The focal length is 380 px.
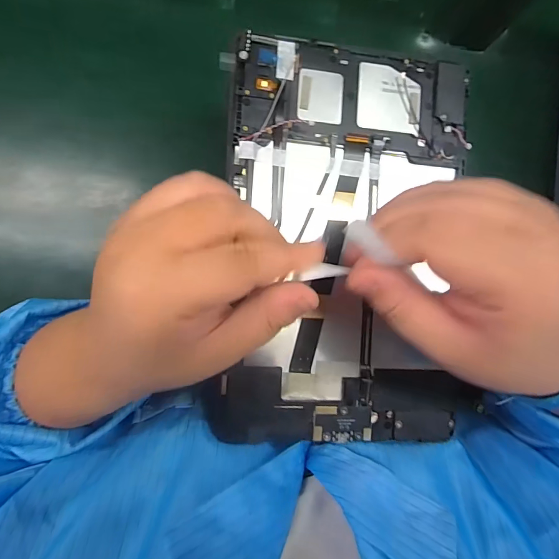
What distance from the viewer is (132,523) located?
0.591 feet

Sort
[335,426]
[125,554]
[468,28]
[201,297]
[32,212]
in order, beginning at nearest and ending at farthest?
[201,297] < [125,554] < [335,426] < [32,212] < [468,28]

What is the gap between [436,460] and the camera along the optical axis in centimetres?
22.3

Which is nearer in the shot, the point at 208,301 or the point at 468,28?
the point at 208,301

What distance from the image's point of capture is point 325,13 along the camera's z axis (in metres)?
0.363

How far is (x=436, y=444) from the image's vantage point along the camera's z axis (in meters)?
0.233

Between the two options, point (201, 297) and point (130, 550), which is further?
point (130, 550)

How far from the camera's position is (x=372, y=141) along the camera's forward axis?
230 mm

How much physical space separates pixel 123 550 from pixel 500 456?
0.228 meters

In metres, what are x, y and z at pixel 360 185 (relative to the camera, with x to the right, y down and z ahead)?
(0.050, -0.058, 0.232)

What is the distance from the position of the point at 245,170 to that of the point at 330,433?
163 millimetres

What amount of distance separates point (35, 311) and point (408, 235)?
0.691 ft

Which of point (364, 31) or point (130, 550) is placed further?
point (364, 31)

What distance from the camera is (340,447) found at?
222 millimetres

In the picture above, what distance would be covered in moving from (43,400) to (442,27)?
0.454m

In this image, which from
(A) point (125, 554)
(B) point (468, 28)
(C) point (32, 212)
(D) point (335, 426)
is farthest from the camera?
(B) point (468, 28)

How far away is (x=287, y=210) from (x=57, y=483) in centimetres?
19.1

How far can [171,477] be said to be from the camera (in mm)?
199

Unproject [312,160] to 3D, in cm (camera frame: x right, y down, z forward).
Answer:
(2.0, -7.2, 22.7)

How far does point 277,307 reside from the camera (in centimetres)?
15.5

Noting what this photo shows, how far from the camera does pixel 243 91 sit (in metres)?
0.218

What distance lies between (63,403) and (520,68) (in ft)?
1.613

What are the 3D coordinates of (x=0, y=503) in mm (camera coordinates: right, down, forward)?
(-128, 103, 173)
